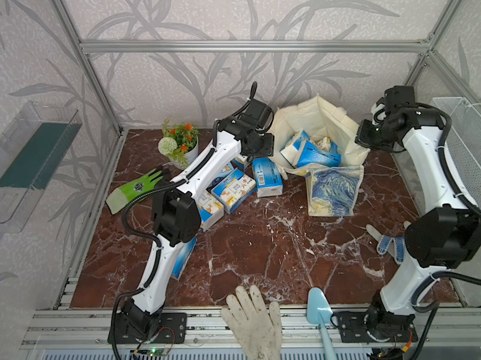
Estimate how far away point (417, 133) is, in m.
0.562
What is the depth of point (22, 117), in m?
0.732
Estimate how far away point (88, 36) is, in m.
0.951
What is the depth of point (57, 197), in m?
0.882
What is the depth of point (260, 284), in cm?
82.5
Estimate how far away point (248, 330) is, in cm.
74.2
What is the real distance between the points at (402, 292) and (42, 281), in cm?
94.5
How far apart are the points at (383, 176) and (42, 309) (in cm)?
120.3
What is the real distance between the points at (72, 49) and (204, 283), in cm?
86.8
